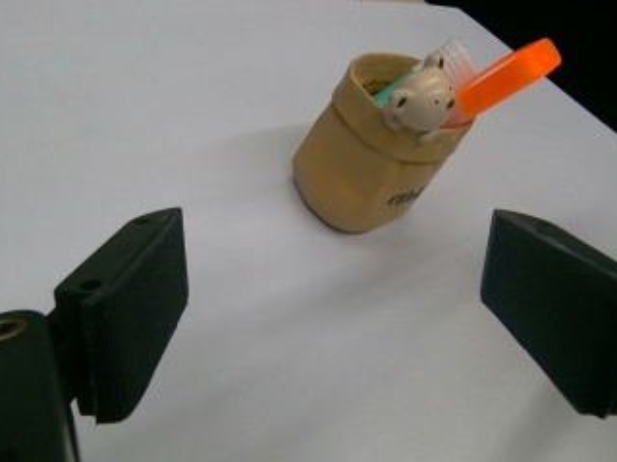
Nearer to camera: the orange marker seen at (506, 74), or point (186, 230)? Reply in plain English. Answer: Comparing how far the orange marker seen at (506, 74) and point (186, 230) are from the camera, the nearer is the orange marker seen at (506, 74).
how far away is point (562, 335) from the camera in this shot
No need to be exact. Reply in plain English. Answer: Point (562, 335) sits 82 millimetres from the camera.
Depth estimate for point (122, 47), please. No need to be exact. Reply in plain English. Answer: In this image, the depth of point (122, 47) is roughly 288 millimetres.
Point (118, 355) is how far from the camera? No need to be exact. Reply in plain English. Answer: The depth at point (118, 355) is 71 millimetres.
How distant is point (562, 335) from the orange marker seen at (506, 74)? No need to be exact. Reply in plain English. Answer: Measured in 3D, the distance from the orange marker seen at (506, 74) to point (562, 335) is 142 millimetres.
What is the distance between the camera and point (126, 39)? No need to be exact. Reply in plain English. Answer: The camera is separated from point (126, 39) by 295 millimetres.
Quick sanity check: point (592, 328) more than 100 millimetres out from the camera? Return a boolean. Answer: false
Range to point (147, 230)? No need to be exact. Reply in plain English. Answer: Relative to the camera, point (147, 230) sits at a depth of 90 millimetres.
